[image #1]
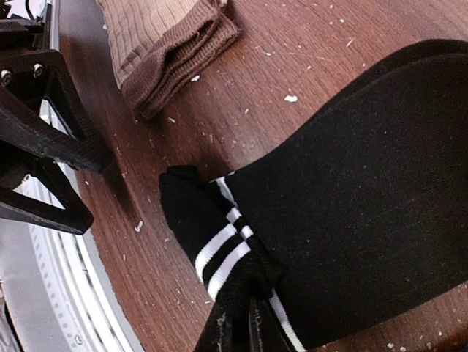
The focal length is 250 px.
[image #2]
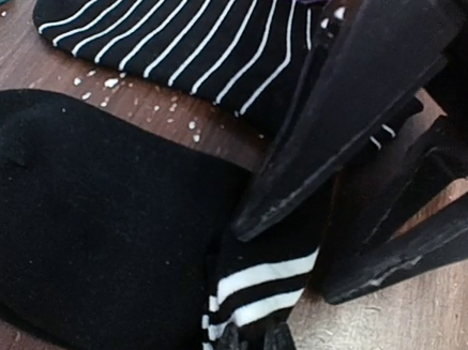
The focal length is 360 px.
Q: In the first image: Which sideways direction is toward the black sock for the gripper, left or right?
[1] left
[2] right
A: [2]
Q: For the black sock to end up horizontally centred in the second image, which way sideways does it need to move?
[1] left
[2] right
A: [2]
